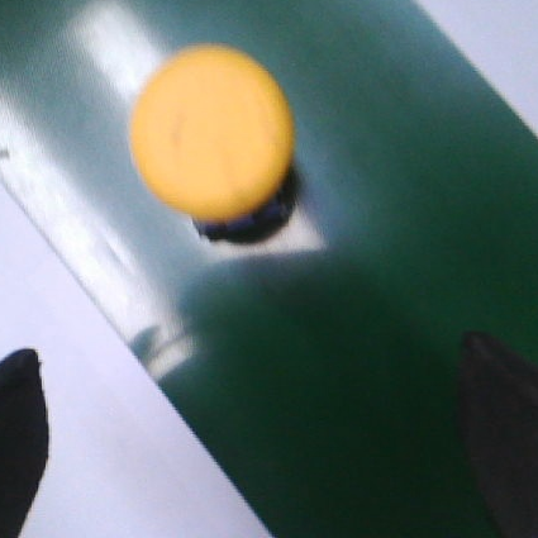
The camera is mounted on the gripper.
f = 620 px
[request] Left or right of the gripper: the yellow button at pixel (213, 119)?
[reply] Left
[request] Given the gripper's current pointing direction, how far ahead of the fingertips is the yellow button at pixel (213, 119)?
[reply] 38 mm
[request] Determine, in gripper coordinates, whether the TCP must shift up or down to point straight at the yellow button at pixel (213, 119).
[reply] Up
